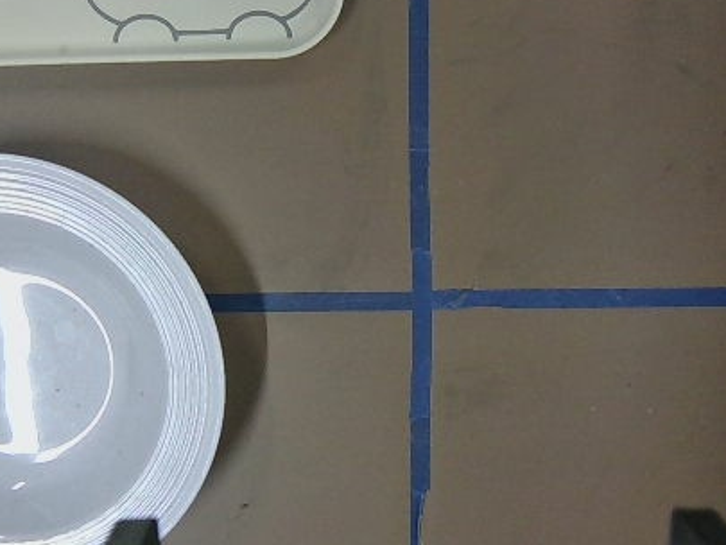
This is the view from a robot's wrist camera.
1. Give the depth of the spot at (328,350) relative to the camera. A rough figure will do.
43 centimeters.
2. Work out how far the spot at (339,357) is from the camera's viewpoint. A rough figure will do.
43 centimeters.
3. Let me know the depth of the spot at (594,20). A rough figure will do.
40 centimeters.
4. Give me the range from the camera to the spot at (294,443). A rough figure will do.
44 centimeters.
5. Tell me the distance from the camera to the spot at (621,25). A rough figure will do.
40 centimeters.
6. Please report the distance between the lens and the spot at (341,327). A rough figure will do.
43 centimeters.
